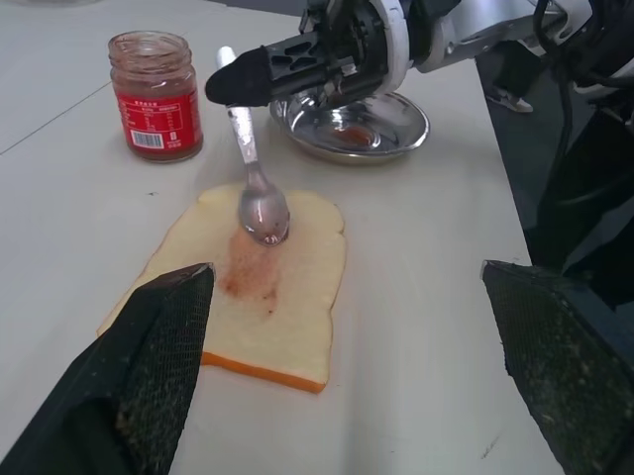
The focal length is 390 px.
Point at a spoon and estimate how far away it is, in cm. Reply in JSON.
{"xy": [263, 210], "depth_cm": 21.6}
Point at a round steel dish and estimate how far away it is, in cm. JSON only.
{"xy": [370, 131], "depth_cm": 35.6}
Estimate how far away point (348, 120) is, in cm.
36.4
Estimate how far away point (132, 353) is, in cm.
6.2
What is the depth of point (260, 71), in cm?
20.9
